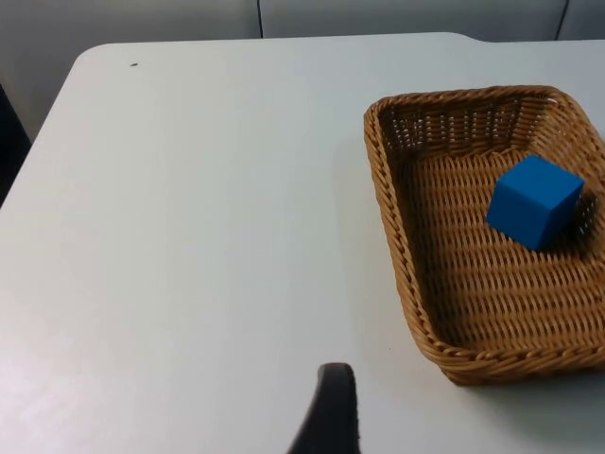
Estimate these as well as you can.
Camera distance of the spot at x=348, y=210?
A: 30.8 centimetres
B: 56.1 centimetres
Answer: B
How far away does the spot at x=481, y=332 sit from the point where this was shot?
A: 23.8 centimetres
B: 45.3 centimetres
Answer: B
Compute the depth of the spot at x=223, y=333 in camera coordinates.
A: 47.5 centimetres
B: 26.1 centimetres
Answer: A
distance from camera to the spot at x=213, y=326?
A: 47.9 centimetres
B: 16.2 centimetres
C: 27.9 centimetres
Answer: A
